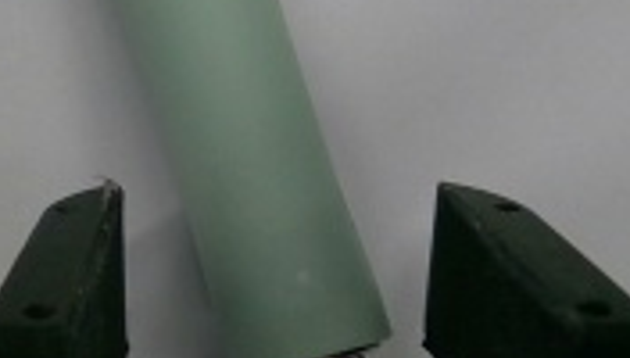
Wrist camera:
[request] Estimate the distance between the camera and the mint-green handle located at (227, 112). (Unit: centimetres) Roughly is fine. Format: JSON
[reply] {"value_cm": 11}
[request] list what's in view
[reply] A long pale green object, two dark gripper jaws and a plain grey surface.
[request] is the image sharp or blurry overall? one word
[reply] Blurry
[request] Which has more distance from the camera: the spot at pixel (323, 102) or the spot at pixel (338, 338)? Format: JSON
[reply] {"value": "spot at pixel (323, 102)"}
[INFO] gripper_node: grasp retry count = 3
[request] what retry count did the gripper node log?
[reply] The gripper node logged a grasp retry count of 3.
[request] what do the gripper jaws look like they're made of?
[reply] They look like hard plastic or painted metal, but it's hard to be certain from the photo.
